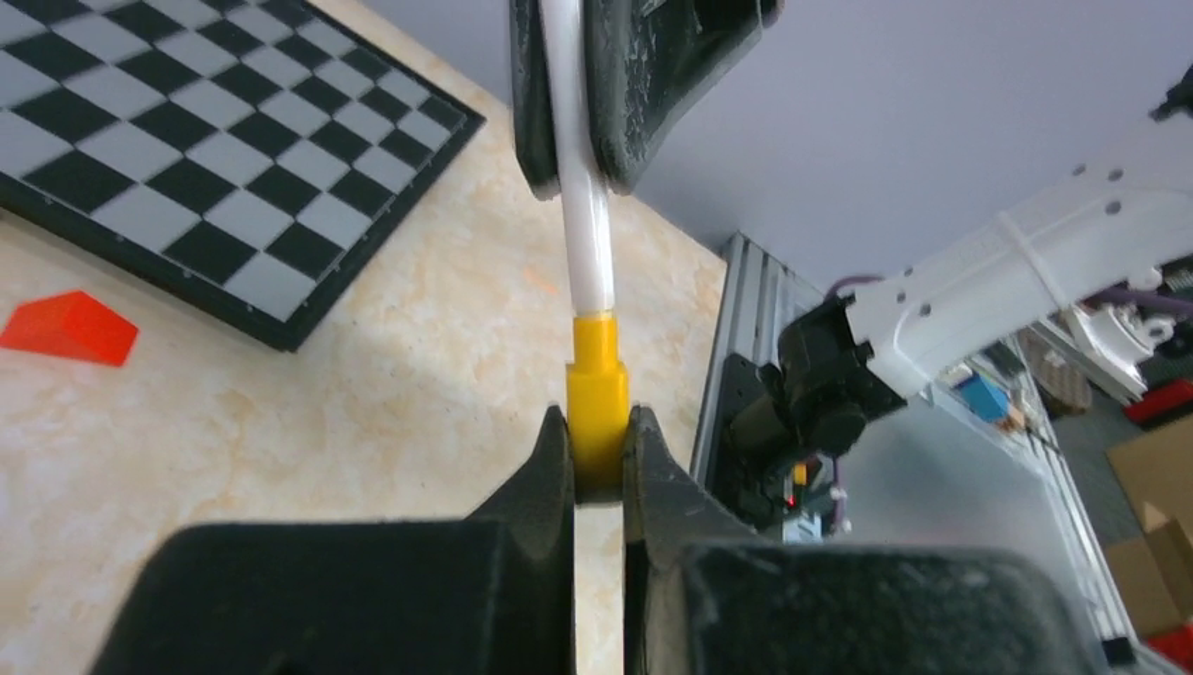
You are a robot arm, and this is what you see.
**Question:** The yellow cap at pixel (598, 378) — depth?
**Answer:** 12 centimetres

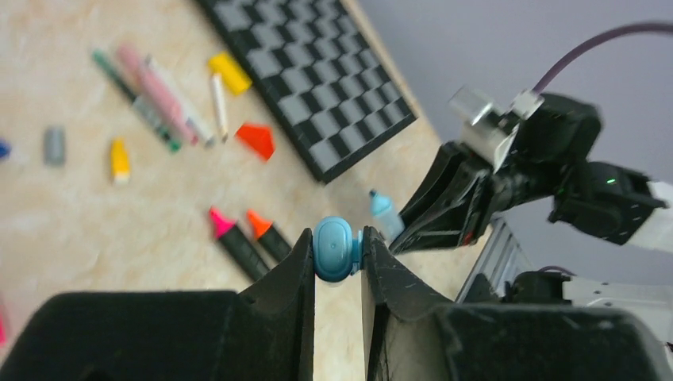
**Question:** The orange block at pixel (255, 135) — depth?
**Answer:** 40 centimetres

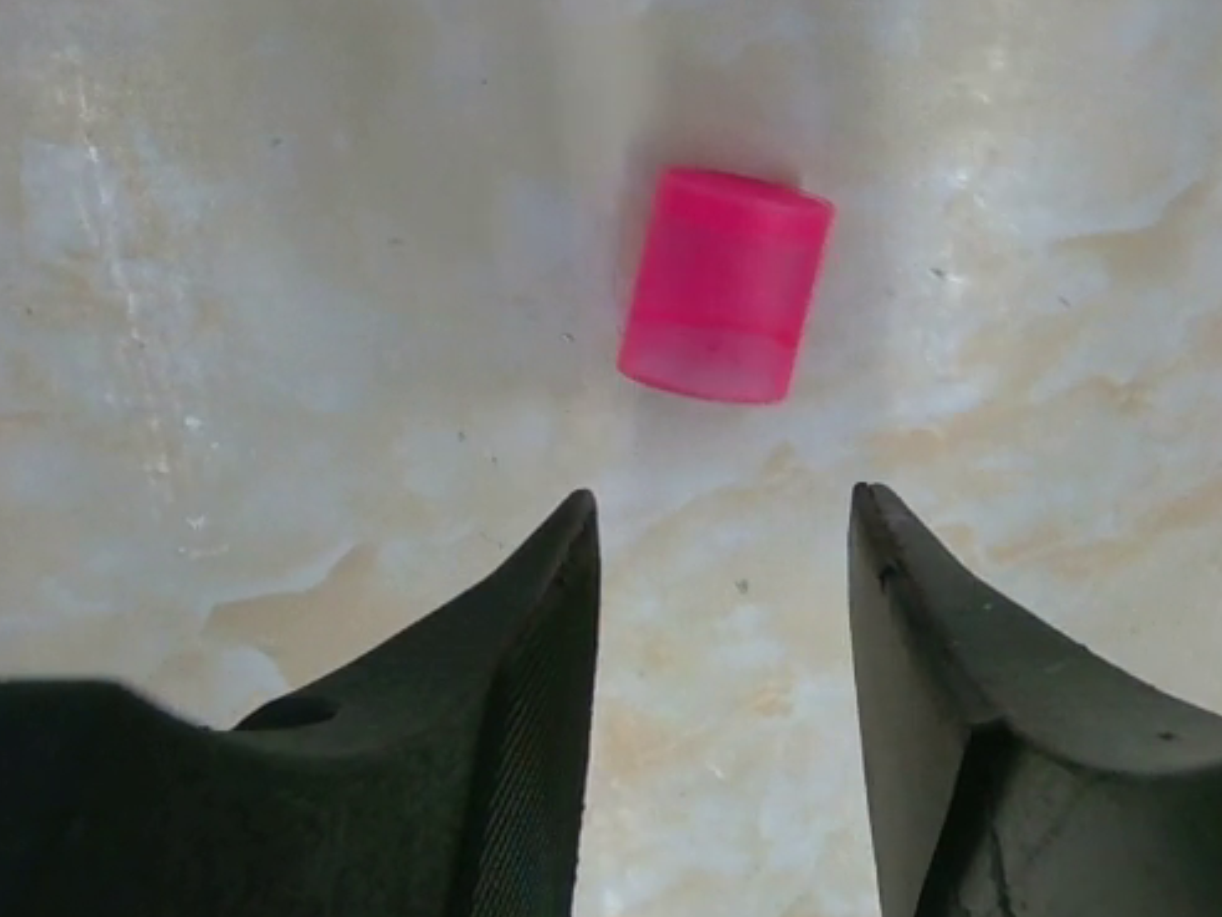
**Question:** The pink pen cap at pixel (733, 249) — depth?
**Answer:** 15 centimetres

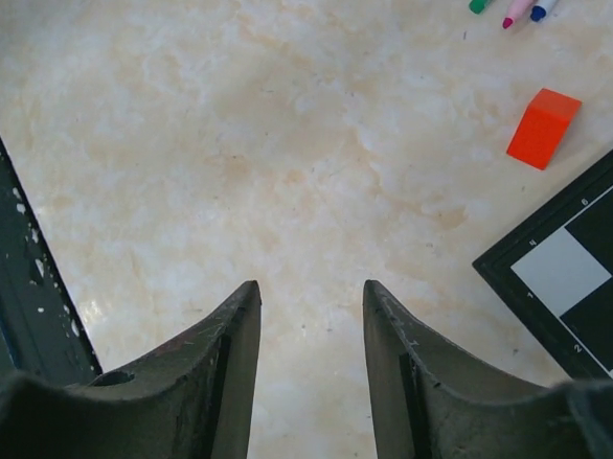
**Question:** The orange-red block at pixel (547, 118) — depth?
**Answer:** 26 centimetres

